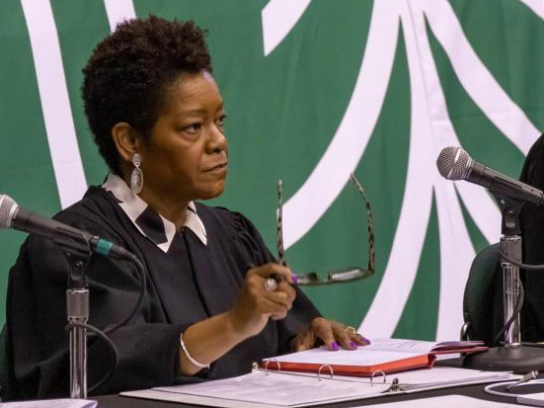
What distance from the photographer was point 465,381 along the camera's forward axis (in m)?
5.31

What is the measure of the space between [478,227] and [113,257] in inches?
223

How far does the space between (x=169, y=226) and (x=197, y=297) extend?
0.64 ft

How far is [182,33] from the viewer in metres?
6.53

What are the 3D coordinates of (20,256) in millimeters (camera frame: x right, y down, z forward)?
(-598, 124, 6109)

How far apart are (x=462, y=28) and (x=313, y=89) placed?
120 cm

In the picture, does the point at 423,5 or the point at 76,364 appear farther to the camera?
the point at 423,5

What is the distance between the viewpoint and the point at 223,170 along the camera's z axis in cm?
639

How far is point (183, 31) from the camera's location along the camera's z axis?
6533 mm

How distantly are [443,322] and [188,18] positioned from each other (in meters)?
2.18

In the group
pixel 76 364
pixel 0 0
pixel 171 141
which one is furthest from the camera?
pixel 0 0

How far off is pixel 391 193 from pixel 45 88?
2.27 meters

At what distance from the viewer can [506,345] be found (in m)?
5.79

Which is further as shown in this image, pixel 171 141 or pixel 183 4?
pixel 183 4

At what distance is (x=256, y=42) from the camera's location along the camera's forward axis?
895 cm

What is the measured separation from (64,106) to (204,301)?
1771 millimetres

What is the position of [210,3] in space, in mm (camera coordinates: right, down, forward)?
(-207, -677, 8681)

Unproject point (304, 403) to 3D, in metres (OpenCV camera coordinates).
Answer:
(0.06, 0.38, 4.84)

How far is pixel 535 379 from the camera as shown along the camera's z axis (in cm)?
538

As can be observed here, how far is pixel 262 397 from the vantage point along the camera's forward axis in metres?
5.00

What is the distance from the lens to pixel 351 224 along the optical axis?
9.58 m

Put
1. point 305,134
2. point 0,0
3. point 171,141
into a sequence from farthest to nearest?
point 305,134 > point 0,0 > point 171,141

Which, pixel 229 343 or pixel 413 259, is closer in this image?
pixel 229 343
